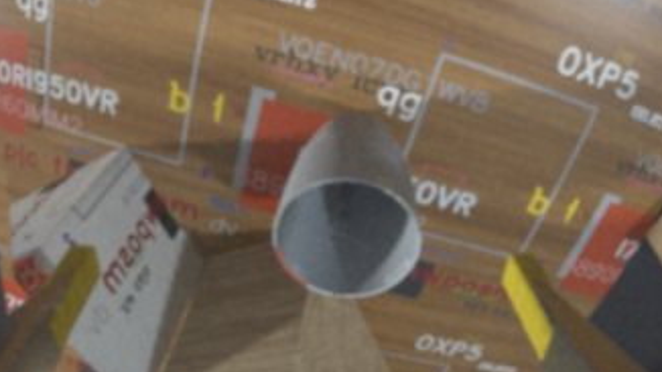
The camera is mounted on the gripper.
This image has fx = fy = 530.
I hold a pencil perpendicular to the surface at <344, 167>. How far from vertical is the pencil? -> Approximately 90°
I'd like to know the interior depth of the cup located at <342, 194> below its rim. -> Approximately 0.063 meters
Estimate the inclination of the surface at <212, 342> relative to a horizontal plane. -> Approximately 90°
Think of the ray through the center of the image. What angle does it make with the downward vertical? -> Approximately 31°
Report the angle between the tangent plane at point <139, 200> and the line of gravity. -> Approximately 0°
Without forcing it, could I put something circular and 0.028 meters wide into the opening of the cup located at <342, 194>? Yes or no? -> Yes
